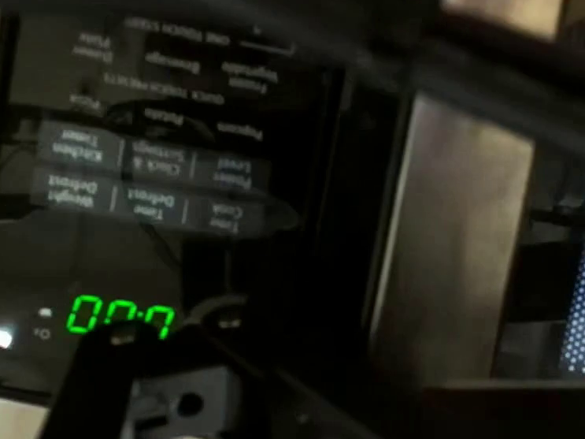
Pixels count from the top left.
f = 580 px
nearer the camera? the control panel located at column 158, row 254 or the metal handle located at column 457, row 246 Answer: the metal handle
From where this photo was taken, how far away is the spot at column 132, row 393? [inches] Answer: 3.8 in
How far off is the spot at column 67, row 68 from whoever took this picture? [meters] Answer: 0.157 m
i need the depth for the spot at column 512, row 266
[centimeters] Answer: 10.8 cm
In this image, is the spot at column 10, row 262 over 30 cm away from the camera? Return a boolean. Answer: false
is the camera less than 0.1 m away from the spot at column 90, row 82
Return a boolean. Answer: false
